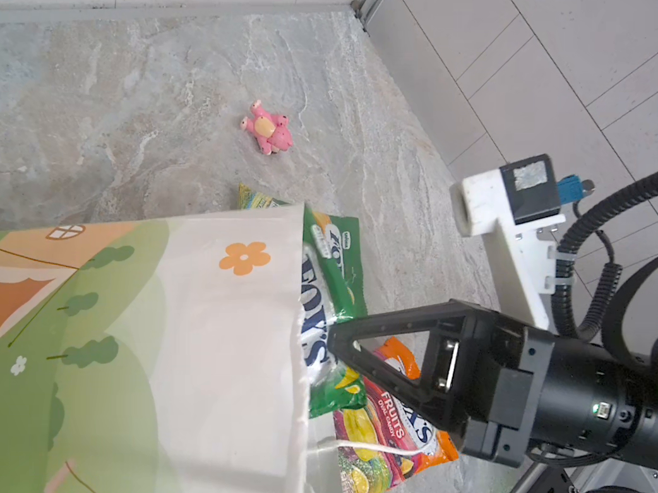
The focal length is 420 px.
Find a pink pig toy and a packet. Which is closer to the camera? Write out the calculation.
Pink pig toy: pixel (268, 128), depth ≈ 52.6 cm
Packet: pixel (382, 422), depth ≈ 42.1 cm
Compare the depths: 42.1 < 52.6
Closer: packet
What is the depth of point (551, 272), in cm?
23.0
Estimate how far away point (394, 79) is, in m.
0.783
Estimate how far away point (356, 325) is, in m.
0.260
